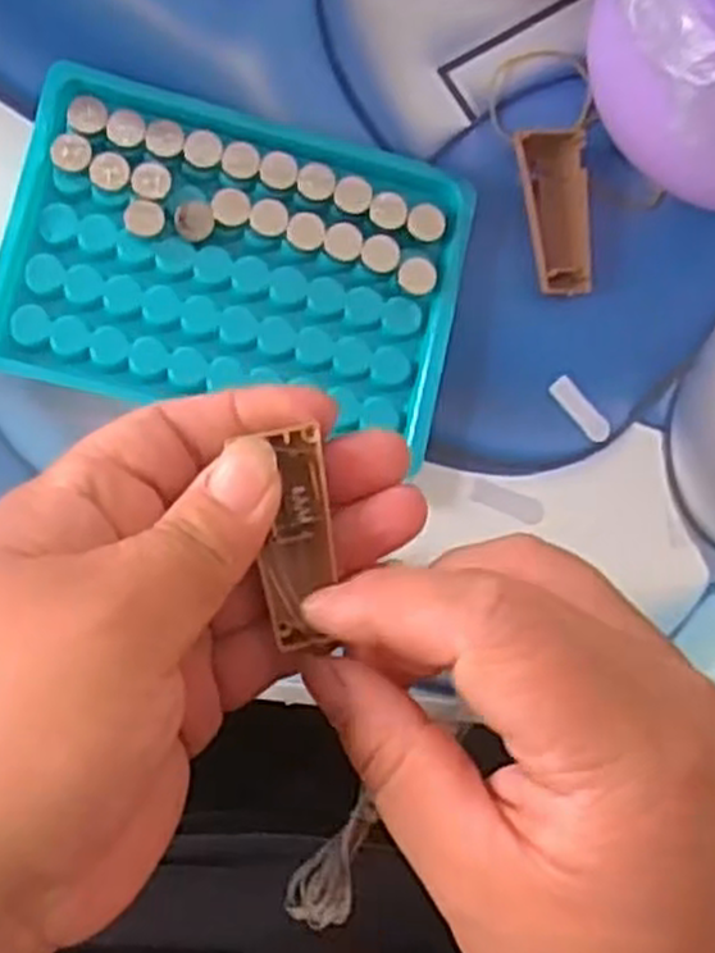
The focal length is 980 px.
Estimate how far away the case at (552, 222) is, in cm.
29.8
